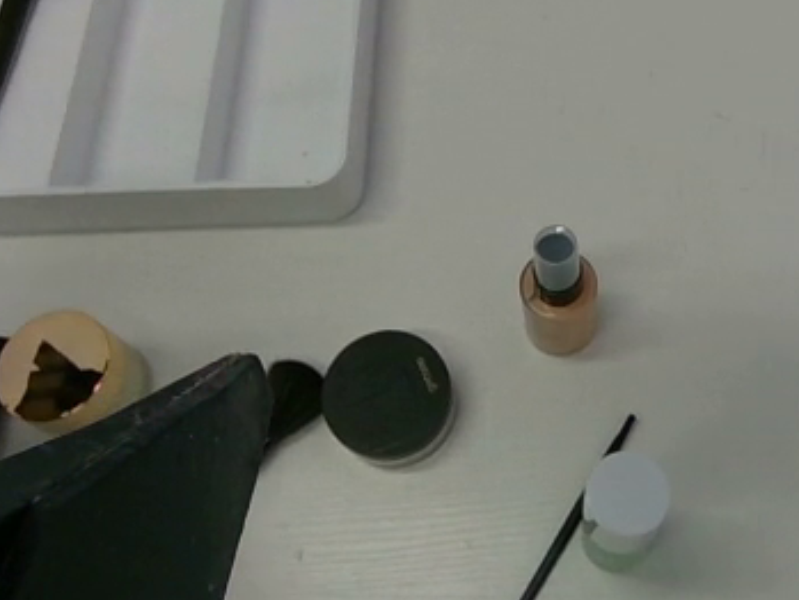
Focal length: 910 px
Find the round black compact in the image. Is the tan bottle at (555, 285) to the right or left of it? right
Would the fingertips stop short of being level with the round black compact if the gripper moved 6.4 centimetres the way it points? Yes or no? yes
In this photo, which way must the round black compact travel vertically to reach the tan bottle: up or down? up
